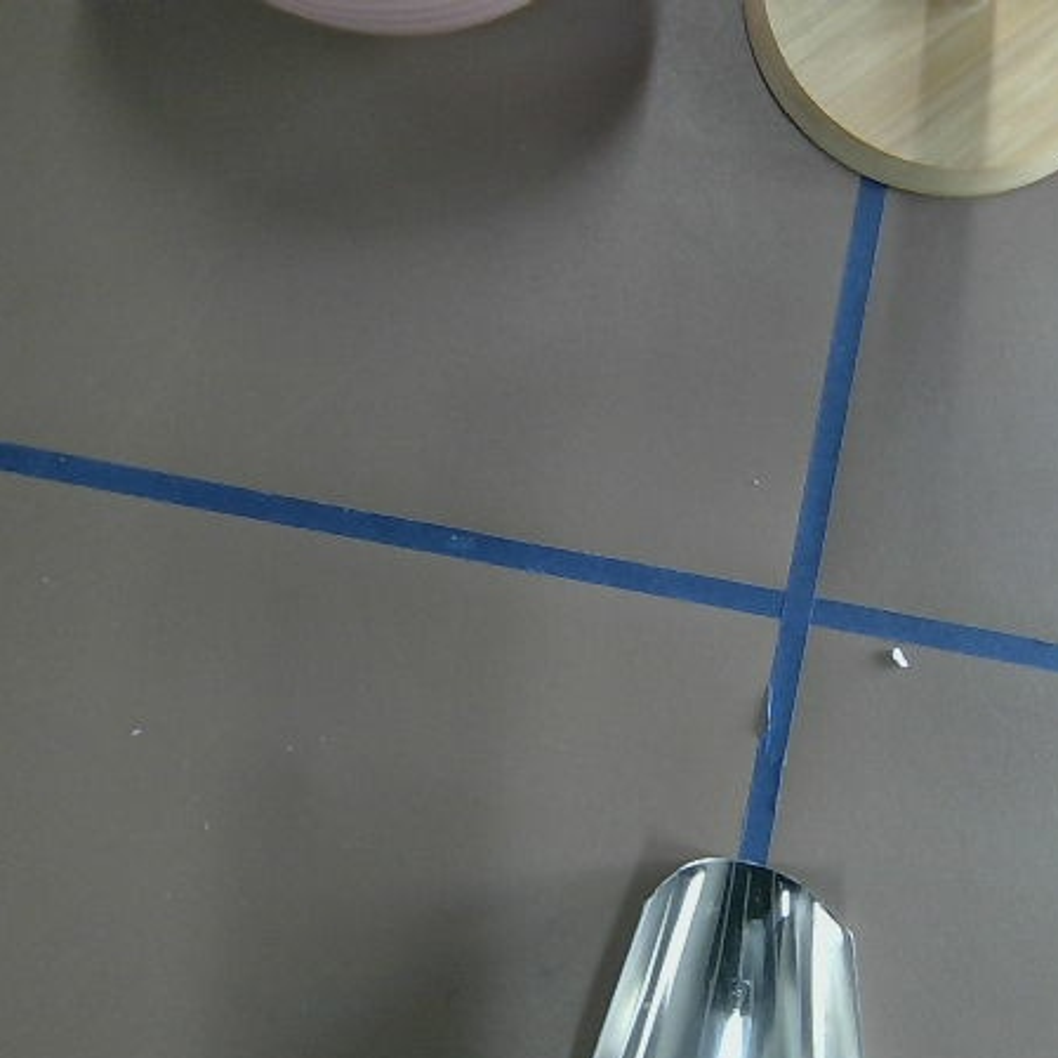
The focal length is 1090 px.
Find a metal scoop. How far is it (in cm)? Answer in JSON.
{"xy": [729, 1030], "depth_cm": 34.9}
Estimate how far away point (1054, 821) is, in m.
0.38
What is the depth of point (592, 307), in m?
0.39
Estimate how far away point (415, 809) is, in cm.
37.1
